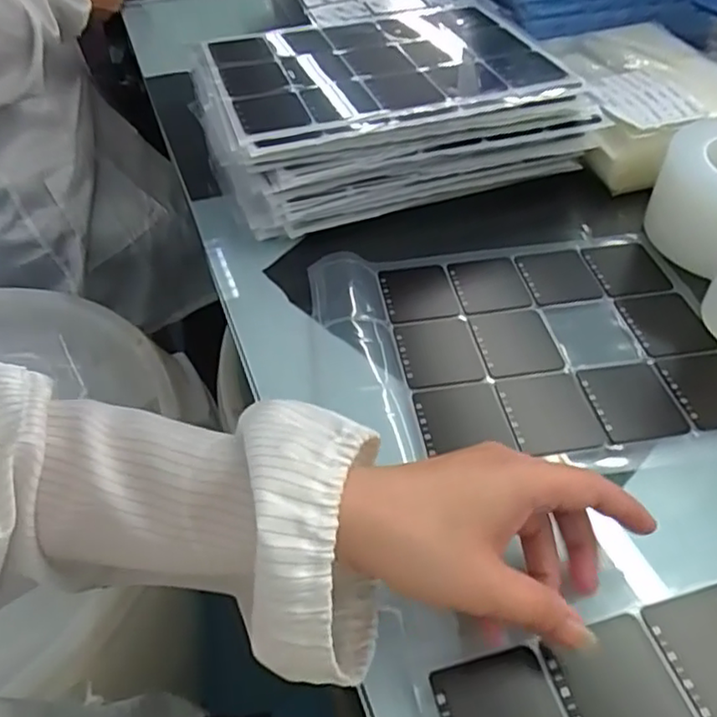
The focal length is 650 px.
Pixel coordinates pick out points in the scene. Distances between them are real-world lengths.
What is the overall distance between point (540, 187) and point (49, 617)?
531mm

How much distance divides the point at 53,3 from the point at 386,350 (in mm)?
654

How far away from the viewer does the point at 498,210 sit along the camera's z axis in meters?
0.564

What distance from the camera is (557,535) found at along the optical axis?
32.6 centimetres

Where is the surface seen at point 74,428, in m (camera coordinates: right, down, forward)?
(-0.142, 0.035, 0.326)

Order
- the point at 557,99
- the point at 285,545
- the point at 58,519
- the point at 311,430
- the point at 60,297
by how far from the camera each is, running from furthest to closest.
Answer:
the point at 60,297 > the point at 557,99 > the point at 58,519 > the point at 311,430 > the point at 285,545

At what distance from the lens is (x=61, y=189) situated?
2.821ft

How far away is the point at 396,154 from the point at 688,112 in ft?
0.825

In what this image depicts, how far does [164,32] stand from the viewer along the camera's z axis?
0.907m

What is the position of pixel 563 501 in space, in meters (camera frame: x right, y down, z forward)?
(0.088, 0.061, 0.286)

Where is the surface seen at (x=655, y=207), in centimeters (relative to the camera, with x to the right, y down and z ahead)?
(23.3, -11.9, 50.6)

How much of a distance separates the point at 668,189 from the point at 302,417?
1.183ft

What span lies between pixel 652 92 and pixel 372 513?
1.566 ft

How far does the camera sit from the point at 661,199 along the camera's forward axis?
49.8cm

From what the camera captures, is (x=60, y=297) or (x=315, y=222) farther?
(x=60, y=297)

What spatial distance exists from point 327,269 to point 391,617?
250mm

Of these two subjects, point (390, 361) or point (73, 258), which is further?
point (73, 258)

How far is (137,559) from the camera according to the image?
0.320 metres

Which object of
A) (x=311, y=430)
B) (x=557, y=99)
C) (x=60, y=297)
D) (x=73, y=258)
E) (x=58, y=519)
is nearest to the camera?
(x=311, y=430)

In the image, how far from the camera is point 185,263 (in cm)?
96.8

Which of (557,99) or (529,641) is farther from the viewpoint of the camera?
(557,99)

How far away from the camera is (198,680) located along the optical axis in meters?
0.682

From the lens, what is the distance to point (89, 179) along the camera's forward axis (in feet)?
2.964
